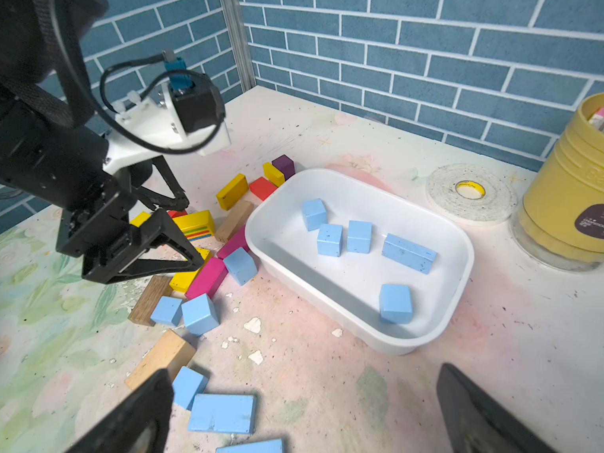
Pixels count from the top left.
Q1. What's the hand-relative offset to the blue block at column 221, row 414?
A1. 7.6 centimetres left, 18.2 centimetres down and 9.2 centimetres forward, relative to the hand.

Q2. Am I, at my fingertips, closer than 40 centimetres to the white plastic oblong tray at column 340, row 283? Answer yes or no.
A2. Yes.

Q3. Is the blue cube at column 395, row 302 rightward of where the gripper currently is? Answer yes or no.
A3. Yes.

Q4. Along the approach axis only, how far from the fingertips to the blue cube at column 395, row 302?
A4. Still 16.6 centimetres.

Q5. how far left-right is the tape roll at column 472, row 196 relative to the hand
A5. Approximately 26.8 centimetres right.

